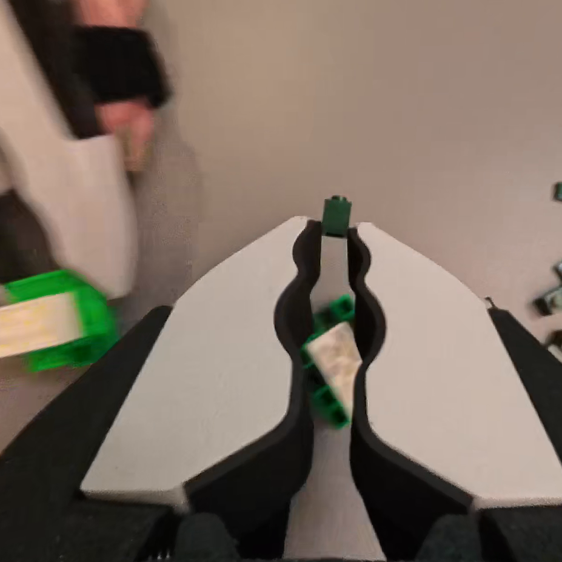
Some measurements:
Operator: Is the camera more than 3.9 in away from the point at (211, 152)?
A. Yes B. No
Robot: A
Operator: Tell me the distance from the viewpoint to the point at (176, 519).
A. 2.5 in B. 1.8 in
Robot: A
Operator: Give me the range from the camera to the dark-green brick at (336, 215).
A. 10.7 in B. 5.6 in
Robot: B
